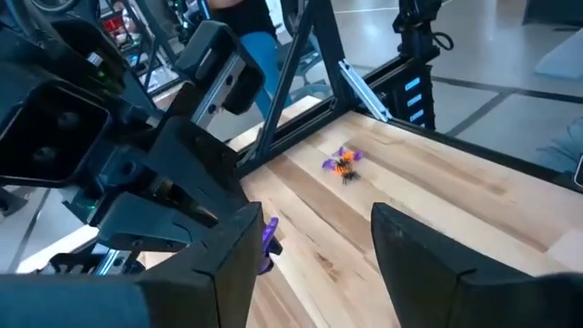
[request] Can you tell how far the surface at (x=556, y=23) is from the camera? Answer in centimetres. Just the number.
[reply] 240.4
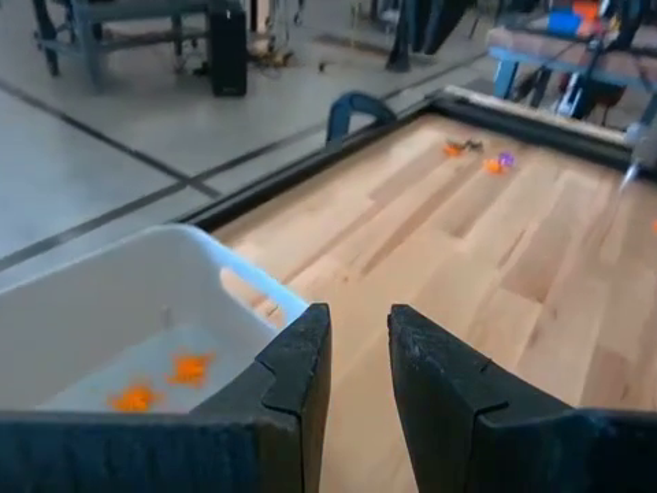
[request] Can you tell how far the surface at (x=232, y=96) is from the camera? Answer in centimetres. Just the number.
[reply] 342.4
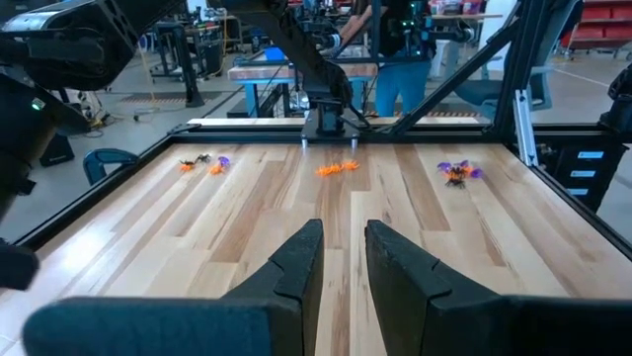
[request] Can you tell how far the surface at (x=52, y=202) is from the camera? Answer in centimetres. Just the number.
[reply] 229.8
